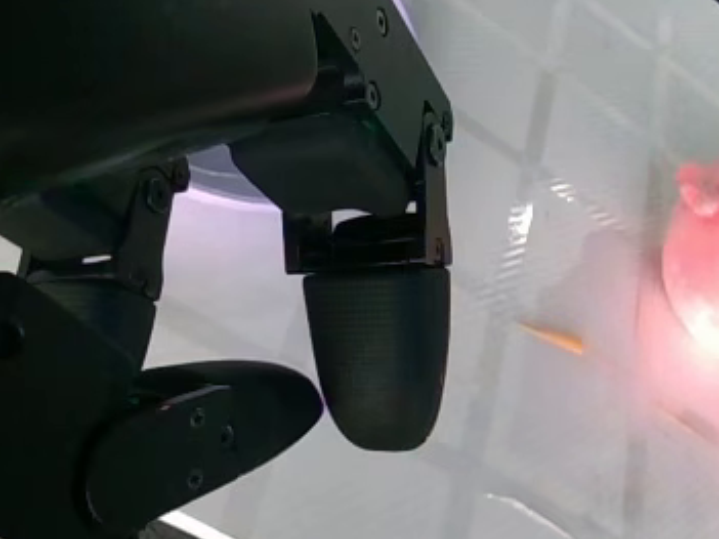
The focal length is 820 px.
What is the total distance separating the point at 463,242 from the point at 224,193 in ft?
0.434

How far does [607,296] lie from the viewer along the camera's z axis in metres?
0.442

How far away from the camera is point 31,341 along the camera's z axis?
0.299 feet

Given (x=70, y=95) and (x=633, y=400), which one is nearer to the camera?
(x=70, y=95)

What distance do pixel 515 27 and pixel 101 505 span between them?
473 mm

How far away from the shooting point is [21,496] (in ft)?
0.291

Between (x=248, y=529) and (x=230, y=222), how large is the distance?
125 millimetres

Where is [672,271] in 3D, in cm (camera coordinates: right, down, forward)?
(17.1, 0.2, 45.1)

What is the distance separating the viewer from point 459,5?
0.494 metres

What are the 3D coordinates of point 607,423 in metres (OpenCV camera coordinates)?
(0.120, 0.075, 0.394)

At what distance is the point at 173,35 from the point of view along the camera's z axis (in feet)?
0.258

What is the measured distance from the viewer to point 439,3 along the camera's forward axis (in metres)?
0.483

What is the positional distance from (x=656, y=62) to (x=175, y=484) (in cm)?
56.4

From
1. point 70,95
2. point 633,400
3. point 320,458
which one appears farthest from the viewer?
point 633,400

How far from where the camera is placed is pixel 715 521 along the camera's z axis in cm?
40.0

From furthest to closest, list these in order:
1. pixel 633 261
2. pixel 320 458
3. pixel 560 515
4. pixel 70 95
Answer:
pixel 633 261
pixel 560 515
pixel 320 458
pixel 70 95

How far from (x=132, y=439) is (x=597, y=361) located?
0.344 meters

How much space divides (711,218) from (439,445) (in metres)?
0.197

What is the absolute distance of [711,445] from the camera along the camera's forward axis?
426 mm

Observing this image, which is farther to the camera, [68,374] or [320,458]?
[320,458]

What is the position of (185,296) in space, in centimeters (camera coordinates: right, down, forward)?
(-6.6, 1.0, 30.5)

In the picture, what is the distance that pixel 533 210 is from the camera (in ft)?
1.459

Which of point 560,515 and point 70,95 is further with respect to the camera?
point 560,515
